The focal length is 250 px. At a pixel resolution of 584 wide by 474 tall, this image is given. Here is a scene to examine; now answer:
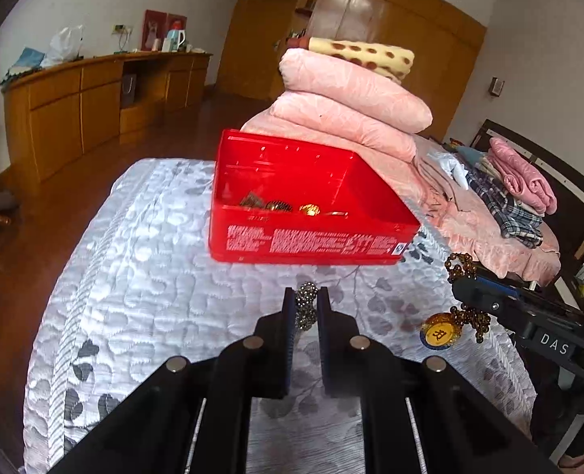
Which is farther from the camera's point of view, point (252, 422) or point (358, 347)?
point (252, 422)

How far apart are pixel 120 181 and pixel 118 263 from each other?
0.592 feet

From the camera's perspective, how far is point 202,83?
2.292 metres

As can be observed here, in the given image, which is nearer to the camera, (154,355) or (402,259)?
(154,355)

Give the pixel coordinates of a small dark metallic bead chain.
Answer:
(306, 306)

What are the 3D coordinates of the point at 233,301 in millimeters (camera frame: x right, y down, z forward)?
(-54, 59, 219)

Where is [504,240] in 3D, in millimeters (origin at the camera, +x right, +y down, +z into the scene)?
(954, 19, 824)

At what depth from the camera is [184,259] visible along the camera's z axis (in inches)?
9.42

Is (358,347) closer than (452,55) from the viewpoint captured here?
Yes

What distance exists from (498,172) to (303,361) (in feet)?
4.251

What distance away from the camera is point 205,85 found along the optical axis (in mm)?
3165

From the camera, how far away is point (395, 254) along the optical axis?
0.303 metres

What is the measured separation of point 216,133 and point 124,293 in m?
1.954

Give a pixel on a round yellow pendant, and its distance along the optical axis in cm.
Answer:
(440, 334), 16.2 cm

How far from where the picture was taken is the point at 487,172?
3.211 feet

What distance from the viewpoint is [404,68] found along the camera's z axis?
791 mm

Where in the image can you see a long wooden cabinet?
[82, 96]

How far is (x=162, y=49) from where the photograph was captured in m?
1.471

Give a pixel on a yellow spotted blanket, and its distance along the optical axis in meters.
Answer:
[365,55], 0.767 meters

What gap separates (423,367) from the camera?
62 mm

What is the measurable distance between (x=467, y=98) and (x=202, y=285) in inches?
149.59

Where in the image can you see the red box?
(304, 197)
